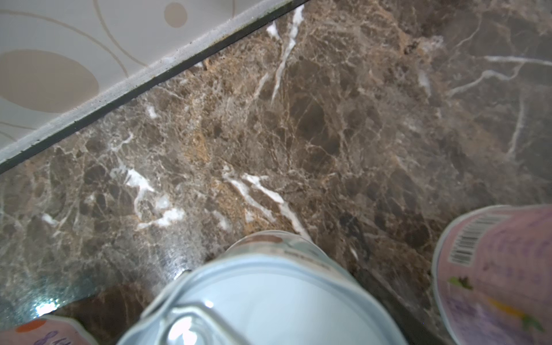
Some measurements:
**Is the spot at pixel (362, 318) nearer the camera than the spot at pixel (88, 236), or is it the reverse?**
the spot at pixel (362, 318)

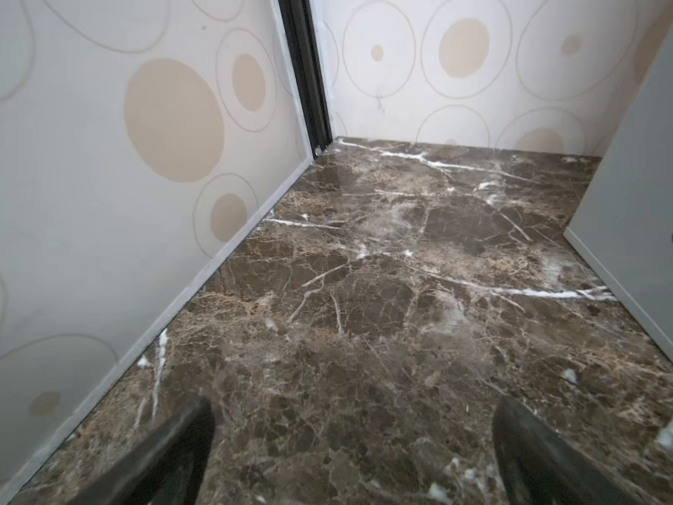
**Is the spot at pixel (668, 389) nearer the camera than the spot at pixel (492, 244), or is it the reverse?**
the spot at pixel (668, 389)

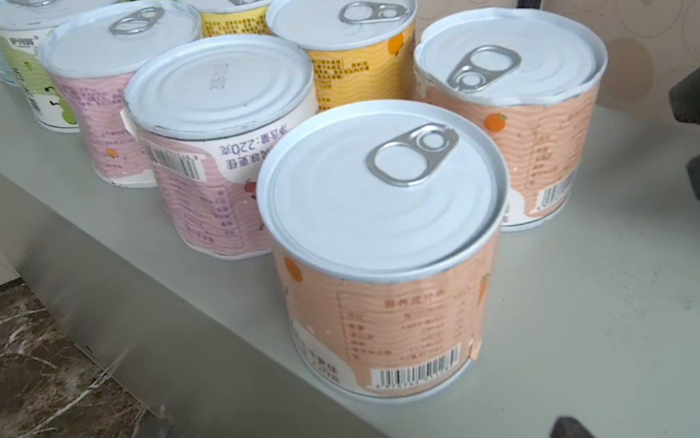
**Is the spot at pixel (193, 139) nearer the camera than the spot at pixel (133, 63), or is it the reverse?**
the spot at pixel (193, 139)

